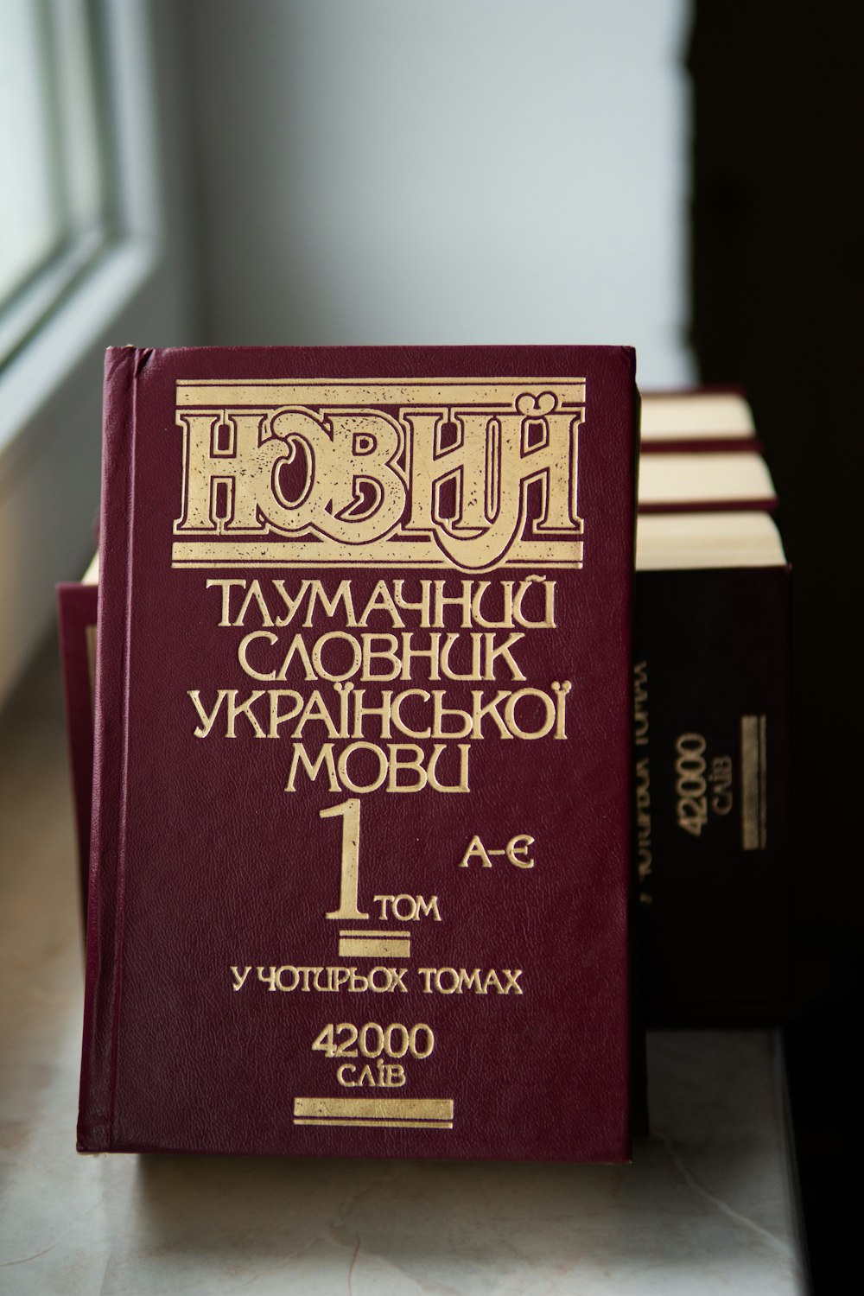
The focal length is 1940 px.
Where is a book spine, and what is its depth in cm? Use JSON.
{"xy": [111, 762], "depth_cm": 49.9}
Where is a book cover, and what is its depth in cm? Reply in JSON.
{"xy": [365, 756], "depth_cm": 49.4}
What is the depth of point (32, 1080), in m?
0.54
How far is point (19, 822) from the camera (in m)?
0.65
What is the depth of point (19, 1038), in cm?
55.4
